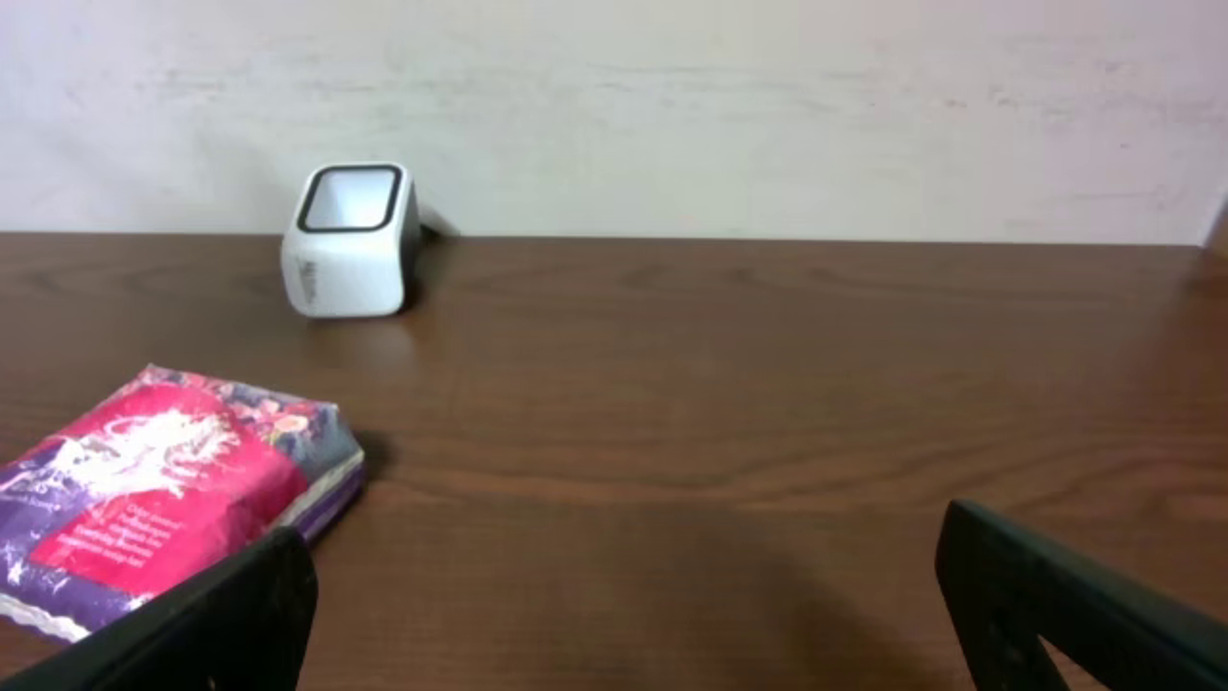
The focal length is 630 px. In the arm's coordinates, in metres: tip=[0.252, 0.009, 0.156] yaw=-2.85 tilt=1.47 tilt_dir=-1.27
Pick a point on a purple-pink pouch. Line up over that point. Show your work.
Purple-pink pouch: pixel (206, 459)
Where the gripper would land: below the picture
Gap right in the picture ≈ -0.170 m
Gap up in the picture ≈ 0.135 m
Picture right, in the arm's axes = (cos(yaw), sin(yaw)) = (cos(-2.85), sin(-2.85)) = (-0.958, -0.287)
Picture up, in the arm's axes = (-sin(yaw), cos(yaw)) = (0.287, -0.958)
Move = gap right × picture right + gap up × picture up = -0.170 × (-0.958, -0.287) + 0.135 × (0.287, -0.958) = (0.202, -0.081) m
Goal = tip + move = (0.252, 0.009) + (0.202, -0.081) = (0.454, -0.072) m
Distance to move = √(0.202² + (-0.081)²) = 0.218 m
Lined up before moving (within 0.02 m)? 0.218 ≥ 0.02, so no
